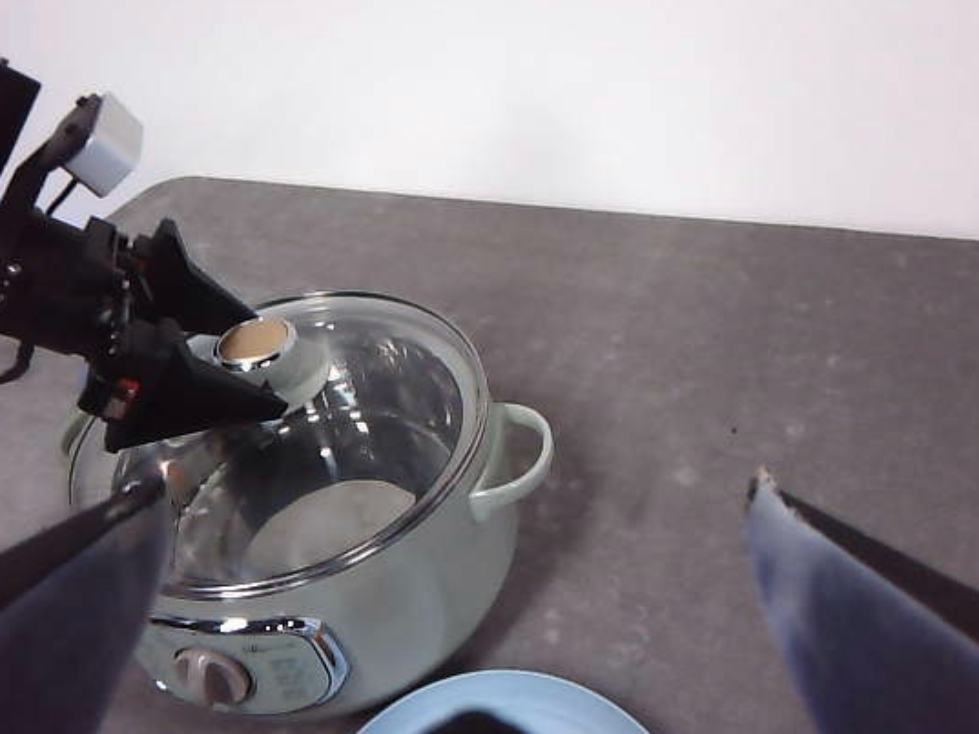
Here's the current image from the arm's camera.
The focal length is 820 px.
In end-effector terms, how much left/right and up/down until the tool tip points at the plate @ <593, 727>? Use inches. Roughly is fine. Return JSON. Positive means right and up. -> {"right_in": 3, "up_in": -11}
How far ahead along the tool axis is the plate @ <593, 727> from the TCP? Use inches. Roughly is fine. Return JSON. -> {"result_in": 8}
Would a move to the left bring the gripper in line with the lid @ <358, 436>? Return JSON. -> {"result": true}
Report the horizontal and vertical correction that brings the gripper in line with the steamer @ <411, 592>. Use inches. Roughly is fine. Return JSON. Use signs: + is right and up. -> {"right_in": -1, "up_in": -8}
